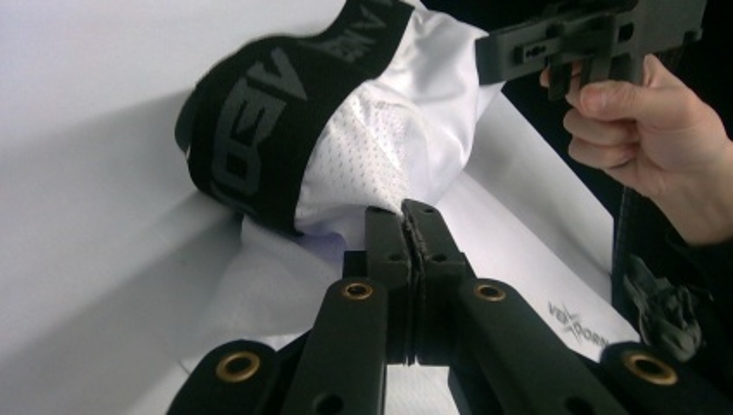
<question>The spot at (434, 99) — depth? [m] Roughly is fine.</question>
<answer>roughly 0.18 meters</answer>
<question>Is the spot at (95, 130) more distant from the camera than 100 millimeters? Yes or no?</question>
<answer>yes</answer>
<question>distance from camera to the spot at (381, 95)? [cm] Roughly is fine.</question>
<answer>roughly 13 centimeters</answer>
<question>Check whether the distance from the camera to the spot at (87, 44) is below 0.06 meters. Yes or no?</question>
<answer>no</answer>
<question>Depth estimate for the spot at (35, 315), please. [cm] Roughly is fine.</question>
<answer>roughly 10 centimeters</answer>
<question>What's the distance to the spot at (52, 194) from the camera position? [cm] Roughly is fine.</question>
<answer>roughly 12 centimeters</answer>
